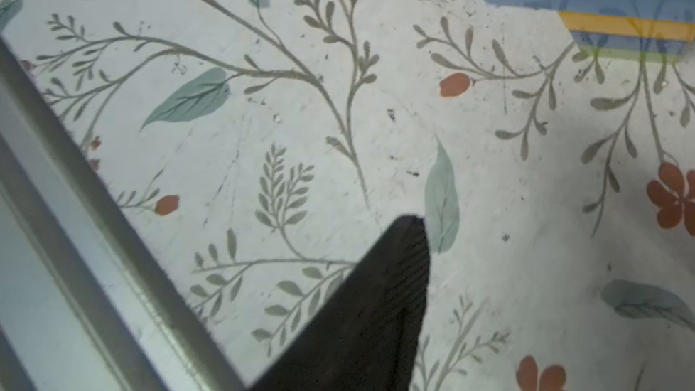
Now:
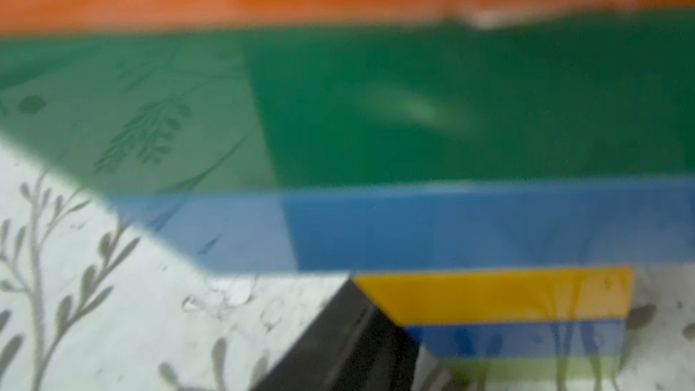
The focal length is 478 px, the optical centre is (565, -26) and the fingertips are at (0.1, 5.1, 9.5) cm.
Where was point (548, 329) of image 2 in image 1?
[637, 39]
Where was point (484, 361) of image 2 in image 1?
[597, 48]
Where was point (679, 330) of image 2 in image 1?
out of view
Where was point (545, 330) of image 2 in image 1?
[635, 39]
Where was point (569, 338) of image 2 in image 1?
[648, 43]
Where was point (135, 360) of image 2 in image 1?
[399, 21]
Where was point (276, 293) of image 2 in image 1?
out of view
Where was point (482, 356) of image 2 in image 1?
[595, 45]
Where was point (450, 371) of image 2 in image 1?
[579, 49]
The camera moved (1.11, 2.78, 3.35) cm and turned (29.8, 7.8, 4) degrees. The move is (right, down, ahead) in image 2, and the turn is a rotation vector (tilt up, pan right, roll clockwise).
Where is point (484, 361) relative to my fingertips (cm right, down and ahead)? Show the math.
Same point in image 1: (597, 48)
Lens distortion: small
With the camera's turn undone = (597, 48) rotated by (-29.8, -7.8, -4) degrees = (547, 355)
Shift in x = 547 − 484 = 63 px
Pixels from centre = 547 − 565 = -18 px
Depth = (focal length × move right − pixels from centre × move ahead) ÷ shift = (478 × 1.11 − (-18) × 3.35) ÷ 63 = (530.58 − (-60.3)) ÷ 63 = 590.88 ÷ 63 = 9.4 cm
Right of the camera ≈ -1.6 cm
Down from the camera ≈ 7.1 cm
Offset = (right, down, depth) − fingertips = (-1.6, 7.1, 9.4) − (0.1, 5.1, 9.5) = (-1.7, 2.0, -0.1) cm
Is that point where the fingertips would close? maybe
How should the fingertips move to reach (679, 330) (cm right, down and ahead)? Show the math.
Same point in image 1: out of view, so can't triangulate
Depth by eye ≈ 9.7 cm
Right of the camera ≈ 2.3 cm
Down from the camera ≈ 6.7 cm
Offset = (right, down, depth) − fingertips = (2.3, 6.7, 9.7) − (0.1, 5.1, 9.5) = (2.2, 1.6, 0.2) cm
Is that point where the fingertips would close? maybe
